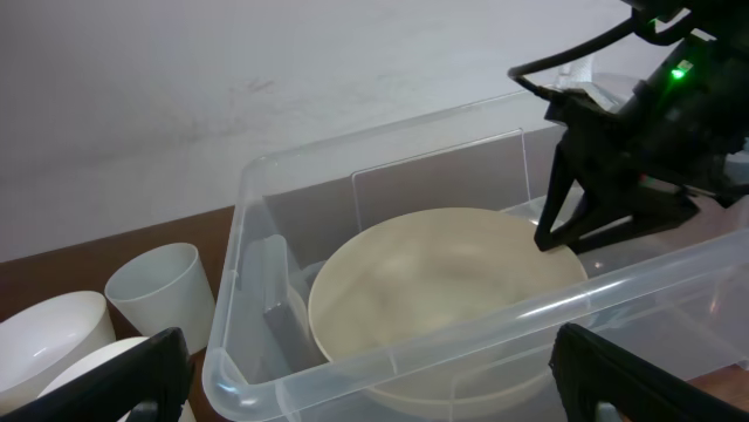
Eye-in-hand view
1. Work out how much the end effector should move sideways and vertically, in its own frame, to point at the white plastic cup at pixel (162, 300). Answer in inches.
The gripper should go 6.6 inches left and 4.8 inches down.
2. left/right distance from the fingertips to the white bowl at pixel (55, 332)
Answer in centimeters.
Roughly 31.5 centimeters left.
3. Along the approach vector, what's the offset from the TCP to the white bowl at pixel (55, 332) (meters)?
I'd say 0.208 meters.
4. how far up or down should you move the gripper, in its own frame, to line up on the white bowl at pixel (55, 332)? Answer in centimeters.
The up/down offset of the white bowl at pixel (55, 332) from the tool axis, in gripper coordinates, is 19.6 centimeters down.
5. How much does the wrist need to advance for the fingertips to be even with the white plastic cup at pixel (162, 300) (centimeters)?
About 16.5 centimeters along the axis.
